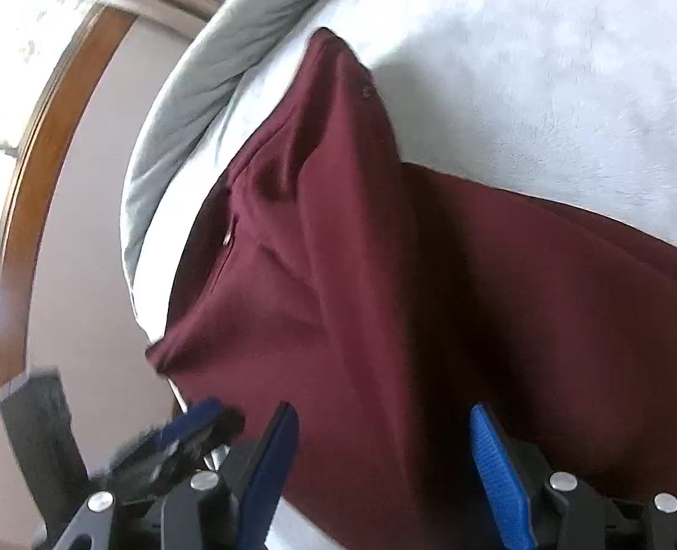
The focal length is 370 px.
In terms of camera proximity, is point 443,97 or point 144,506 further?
point 443,97

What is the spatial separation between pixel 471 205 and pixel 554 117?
0.083 meters

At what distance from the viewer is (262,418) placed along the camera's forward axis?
0.220 m

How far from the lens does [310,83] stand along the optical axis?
0.268 metres

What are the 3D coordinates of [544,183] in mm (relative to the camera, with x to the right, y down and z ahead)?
(103, -50, 166)

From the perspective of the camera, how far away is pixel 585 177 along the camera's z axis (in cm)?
15.1

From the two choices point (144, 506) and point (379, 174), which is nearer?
point (144, 506)

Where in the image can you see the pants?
(533,316)

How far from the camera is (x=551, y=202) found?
156mm

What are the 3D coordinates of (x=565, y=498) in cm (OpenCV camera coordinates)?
(4.8, 4.7, 5.8)

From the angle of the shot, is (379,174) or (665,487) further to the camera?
(379,174)

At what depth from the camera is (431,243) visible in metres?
0.170

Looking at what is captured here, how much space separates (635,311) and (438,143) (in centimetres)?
16.3

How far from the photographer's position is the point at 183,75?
513 millimetres

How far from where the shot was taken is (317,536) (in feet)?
0.696

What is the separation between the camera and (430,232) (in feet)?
0.566

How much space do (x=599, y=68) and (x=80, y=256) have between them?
50.38 inches

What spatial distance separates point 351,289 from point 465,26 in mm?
241
